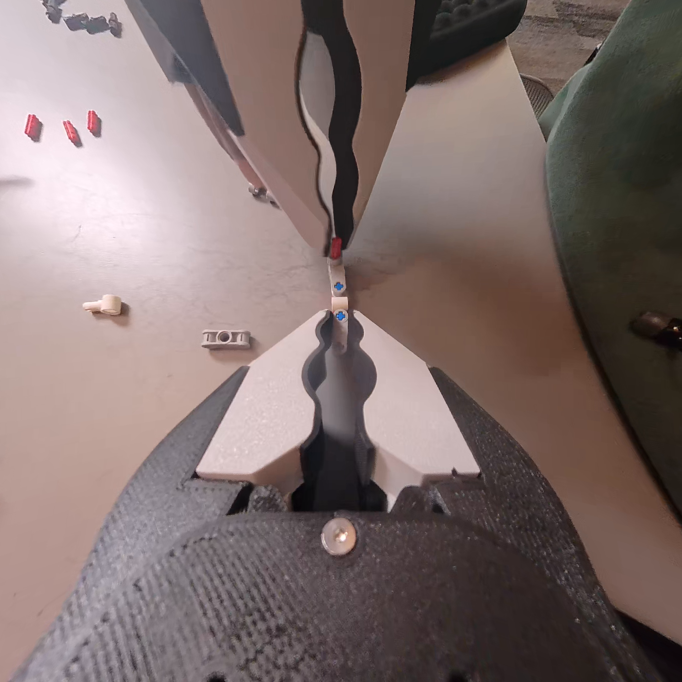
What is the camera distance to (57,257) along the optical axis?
0.153m

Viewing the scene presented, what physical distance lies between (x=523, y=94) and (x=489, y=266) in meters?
0.169

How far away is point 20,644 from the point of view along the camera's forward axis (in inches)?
4.19

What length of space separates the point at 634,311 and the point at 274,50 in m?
0.194

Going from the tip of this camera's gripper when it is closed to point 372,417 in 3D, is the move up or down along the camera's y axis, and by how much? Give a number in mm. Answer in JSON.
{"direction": "down", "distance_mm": 35}

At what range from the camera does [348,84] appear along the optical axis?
9.6 centimetres

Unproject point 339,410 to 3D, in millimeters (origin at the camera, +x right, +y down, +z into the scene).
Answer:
(-1, 35, 144)

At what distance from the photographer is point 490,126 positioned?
216 mm

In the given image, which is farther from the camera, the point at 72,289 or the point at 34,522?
the point at 72,289

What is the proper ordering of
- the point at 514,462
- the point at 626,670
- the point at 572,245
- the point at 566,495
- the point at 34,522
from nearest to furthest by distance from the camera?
the point at 626,670 → the point at 514,462 → the point at 34,522 → the point at 566,495 → the point at 572,245

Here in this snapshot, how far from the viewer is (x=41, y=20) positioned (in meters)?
0.204

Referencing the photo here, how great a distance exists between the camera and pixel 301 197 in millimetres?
106

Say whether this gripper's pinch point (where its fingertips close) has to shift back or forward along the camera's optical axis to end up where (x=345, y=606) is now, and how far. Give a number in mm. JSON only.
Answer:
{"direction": "back", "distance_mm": 110}

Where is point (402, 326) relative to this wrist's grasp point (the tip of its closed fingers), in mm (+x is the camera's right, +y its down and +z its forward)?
(35, 6, 8)

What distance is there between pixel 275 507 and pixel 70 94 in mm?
285

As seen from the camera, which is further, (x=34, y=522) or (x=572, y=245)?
(x=572, y=245)

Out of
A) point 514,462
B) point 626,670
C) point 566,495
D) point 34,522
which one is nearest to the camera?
point 626,670

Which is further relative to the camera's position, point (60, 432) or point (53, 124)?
point (53, 124)

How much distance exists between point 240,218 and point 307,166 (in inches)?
3.45

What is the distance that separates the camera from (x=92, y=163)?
0.173 m

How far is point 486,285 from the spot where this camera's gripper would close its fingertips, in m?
0.093

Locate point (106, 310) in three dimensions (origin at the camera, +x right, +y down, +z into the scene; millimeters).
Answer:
(-117, -15, 142)

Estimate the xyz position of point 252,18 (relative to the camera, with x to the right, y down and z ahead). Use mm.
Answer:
(-22, -79, 70)

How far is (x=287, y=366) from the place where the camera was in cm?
9.6

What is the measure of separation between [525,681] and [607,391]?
0.177m

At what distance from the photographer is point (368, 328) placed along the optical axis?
0.117 m
